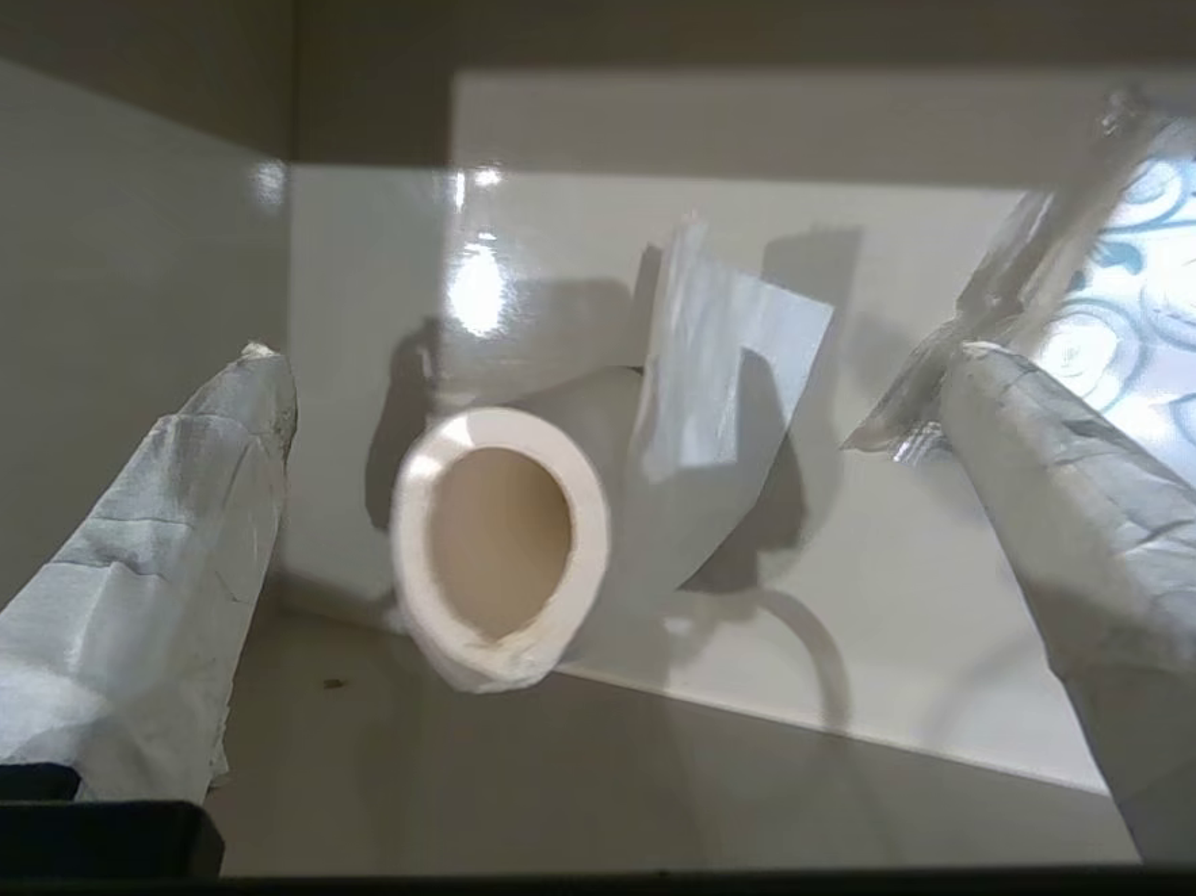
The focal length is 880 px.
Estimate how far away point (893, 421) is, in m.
0.263
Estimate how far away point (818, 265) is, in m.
0.267
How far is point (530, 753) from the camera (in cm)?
26.3
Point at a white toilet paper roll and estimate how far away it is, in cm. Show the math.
Position in the image: (507, 481)
Edges: (472, 690), (524, 400)
Span in pixels = √((524 − 472)² + (690 − 400)²) = 295 px
Real span ≈ 6.7 cm
Distance = focal length × real span ÷ span in pixels = 880 × 6.7 ÷ 295 = 20.0 cm
